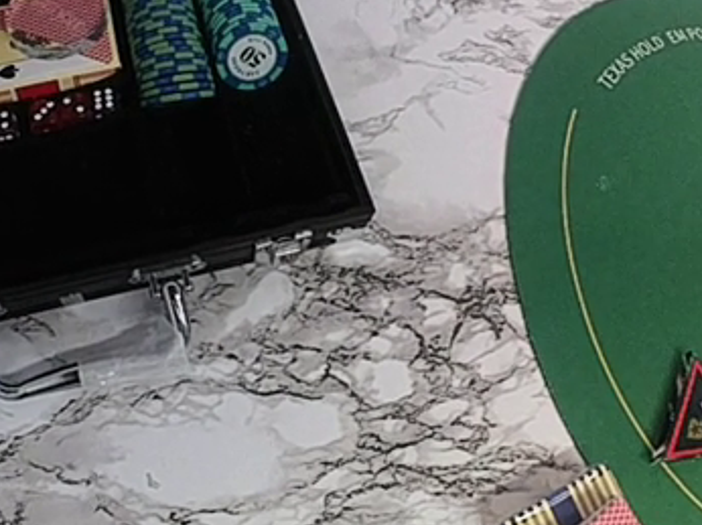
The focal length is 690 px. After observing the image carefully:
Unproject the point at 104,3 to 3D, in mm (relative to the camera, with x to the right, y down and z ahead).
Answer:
(-138, -144, 346)

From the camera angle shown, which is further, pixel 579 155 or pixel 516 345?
pixel 579 155

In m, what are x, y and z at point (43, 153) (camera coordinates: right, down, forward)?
(-0.158, -0.055, 0.324)

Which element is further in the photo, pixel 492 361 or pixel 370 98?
pixel 370 98

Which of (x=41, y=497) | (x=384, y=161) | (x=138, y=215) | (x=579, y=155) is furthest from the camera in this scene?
(x=579, y=155)

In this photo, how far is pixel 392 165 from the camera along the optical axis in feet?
1.229

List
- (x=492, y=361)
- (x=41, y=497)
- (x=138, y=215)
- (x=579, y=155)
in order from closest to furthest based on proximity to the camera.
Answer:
(x=41, y=497) → (x=138, y=215) → (x=492, y=361) → (x=579, y=155)

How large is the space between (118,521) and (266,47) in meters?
0.250

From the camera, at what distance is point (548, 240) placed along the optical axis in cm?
37.2

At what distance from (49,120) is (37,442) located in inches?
6.38

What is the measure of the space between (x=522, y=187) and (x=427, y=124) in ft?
0.216

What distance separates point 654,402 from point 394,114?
21.9 centimetres

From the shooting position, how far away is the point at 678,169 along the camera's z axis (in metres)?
0.411

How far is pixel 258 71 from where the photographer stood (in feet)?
1.187

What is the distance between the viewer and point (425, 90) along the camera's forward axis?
399 millimetres

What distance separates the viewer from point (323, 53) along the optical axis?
0.396 meters

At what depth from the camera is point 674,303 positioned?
1.217ft

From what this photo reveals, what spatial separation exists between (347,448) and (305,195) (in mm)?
124

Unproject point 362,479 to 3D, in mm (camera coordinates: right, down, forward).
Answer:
(5, 100, 306)

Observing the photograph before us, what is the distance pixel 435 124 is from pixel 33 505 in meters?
0.295

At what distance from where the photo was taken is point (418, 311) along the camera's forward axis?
1.126 ft

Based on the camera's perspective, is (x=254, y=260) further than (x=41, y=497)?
Yes

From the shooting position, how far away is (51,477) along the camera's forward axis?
0.280 m
